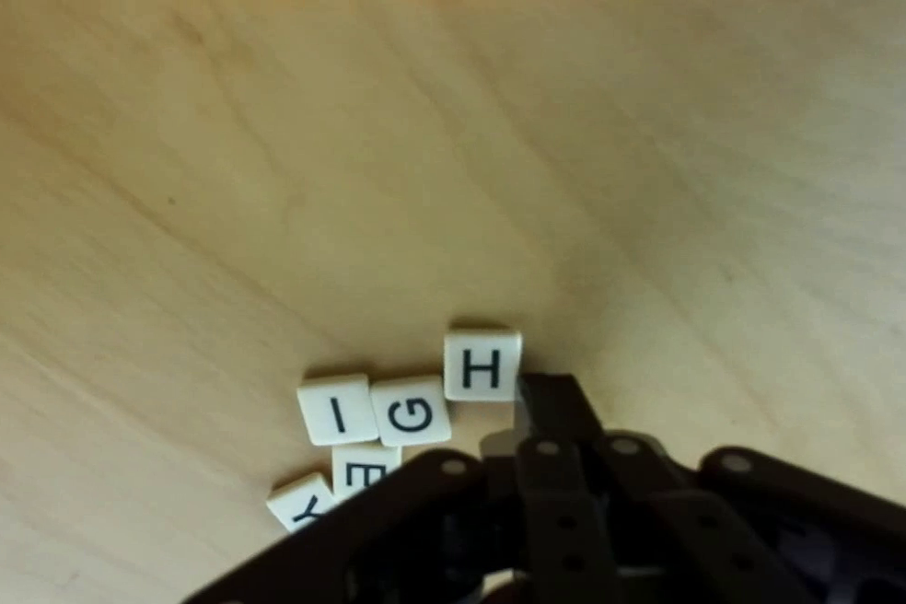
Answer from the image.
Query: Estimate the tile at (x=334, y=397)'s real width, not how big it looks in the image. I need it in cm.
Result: Somewhere near 1.8 centimetres.
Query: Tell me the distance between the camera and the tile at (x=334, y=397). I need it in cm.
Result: Roughly 17.2 centimetres from the viewpoint.
